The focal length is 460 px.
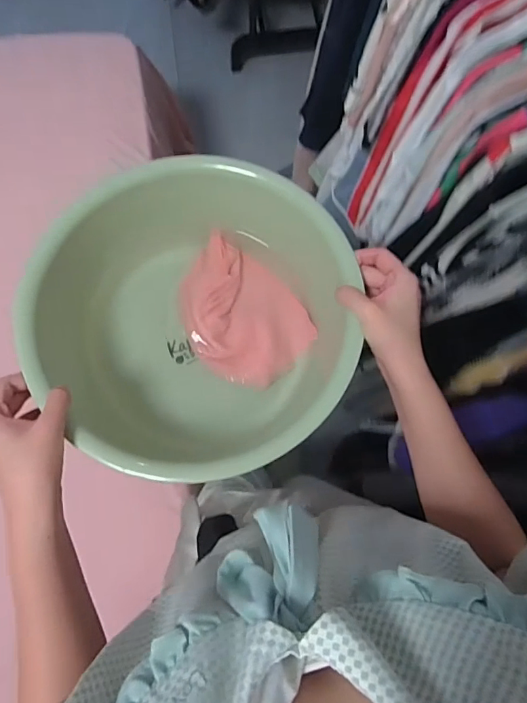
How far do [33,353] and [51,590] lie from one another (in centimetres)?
18.9

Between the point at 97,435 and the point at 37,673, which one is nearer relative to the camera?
the point at 37,673

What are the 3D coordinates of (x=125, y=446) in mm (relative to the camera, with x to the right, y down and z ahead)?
(-140, 96, 471)

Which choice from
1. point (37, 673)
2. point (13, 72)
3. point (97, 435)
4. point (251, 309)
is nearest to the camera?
point (37, 673)

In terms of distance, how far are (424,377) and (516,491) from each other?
0.184 m

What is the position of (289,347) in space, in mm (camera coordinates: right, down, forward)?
(29, -5, 521)

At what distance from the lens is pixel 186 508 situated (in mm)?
592

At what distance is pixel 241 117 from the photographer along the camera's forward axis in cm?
171.1

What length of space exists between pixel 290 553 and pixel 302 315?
297mm

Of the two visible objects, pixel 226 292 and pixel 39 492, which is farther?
pixel 226 292

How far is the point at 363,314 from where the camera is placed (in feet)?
1.325

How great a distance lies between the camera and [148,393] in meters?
0.503

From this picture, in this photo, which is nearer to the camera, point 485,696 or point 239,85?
point 485,696

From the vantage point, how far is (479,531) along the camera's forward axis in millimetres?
396

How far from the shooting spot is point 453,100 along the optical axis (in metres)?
0.537

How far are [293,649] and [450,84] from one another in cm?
59.7

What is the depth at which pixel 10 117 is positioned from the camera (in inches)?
40.36

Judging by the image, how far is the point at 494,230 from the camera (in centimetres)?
50.5

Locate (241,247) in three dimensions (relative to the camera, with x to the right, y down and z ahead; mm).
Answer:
(-27, -124, 546)

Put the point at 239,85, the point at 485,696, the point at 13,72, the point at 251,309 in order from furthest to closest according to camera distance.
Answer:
the point at 239,85 > the point at 13,72 > the point at 251,309 > the point at 485,696

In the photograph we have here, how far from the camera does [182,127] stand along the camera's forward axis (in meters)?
1.343

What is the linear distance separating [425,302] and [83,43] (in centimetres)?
99.9
